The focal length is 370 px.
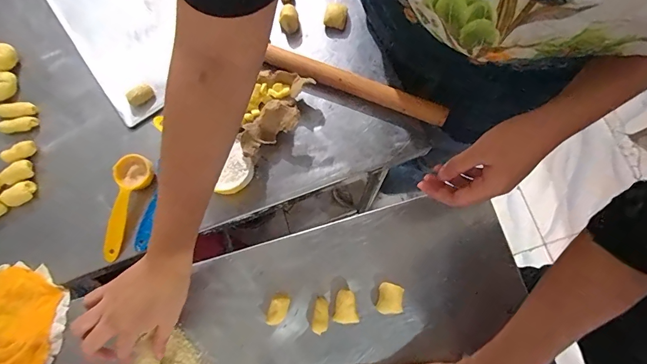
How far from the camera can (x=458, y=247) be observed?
20.08 inches

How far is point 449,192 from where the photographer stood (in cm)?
40.6

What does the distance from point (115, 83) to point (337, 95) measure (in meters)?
0.333

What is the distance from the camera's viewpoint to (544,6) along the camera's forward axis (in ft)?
0.769

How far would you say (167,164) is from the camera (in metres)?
0.364

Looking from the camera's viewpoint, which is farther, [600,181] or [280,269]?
[600,181]

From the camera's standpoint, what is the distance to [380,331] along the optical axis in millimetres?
481

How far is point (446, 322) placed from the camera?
18.96 inches

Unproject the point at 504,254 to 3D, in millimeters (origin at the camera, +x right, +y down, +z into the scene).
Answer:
(241, 96, 499)

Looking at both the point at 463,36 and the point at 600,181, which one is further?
the point at 600,181

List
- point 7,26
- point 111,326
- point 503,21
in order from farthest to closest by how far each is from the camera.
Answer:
point 7,26, point 111,326, point 503,21

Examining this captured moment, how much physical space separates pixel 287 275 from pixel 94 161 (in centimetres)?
31.9

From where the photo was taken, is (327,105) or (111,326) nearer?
(111,326)

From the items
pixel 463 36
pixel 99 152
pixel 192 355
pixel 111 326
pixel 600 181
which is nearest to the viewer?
pixel 463 36

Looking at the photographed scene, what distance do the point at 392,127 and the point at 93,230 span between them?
0.434 meters

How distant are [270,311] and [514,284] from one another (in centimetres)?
31.5

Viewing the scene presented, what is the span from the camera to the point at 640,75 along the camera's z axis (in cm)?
31.1

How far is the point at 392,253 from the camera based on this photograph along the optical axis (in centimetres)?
50.8

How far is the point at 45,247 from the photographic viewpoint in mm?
503

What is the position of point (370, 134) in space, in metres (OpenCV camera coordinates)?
(0.067, -0.068, 0.534)

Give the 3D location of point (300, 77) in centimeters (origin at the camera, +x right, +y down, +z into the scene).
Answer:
(-3.2, -14.9, 53.4)

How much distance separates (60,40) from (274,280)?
515 mm

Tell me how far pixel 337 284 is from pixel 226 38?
32.5cm
